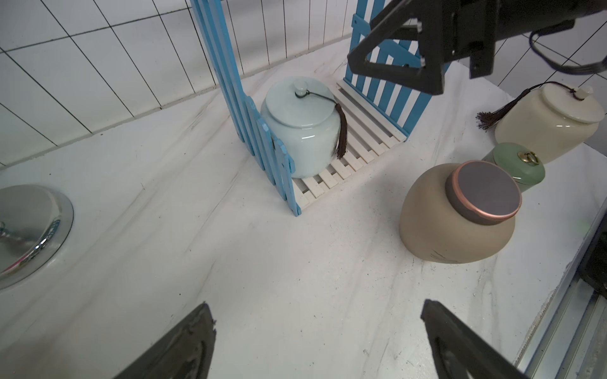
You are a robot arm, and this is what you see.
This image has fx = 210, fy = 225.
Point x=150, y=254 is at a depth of 313 millimetres.
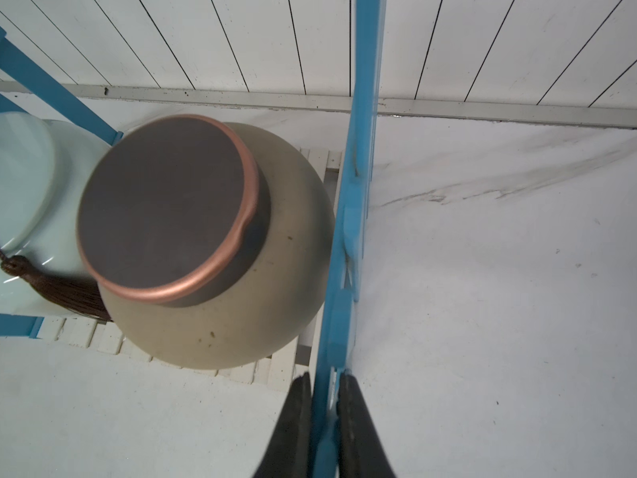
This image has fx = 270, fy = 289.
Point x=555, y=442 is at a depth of 192 millimetres.
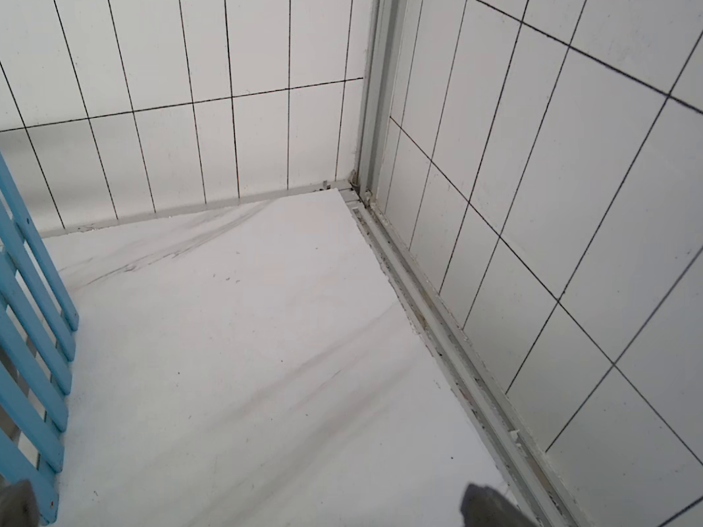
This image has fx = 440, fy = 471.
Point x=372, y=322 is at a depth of 495 millimetres.
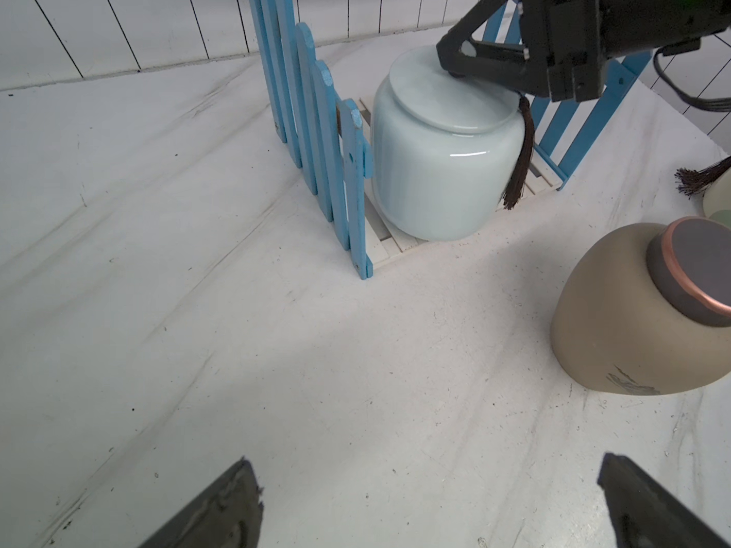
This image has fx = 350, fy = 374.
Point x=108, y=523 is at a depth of 242 millimetres.
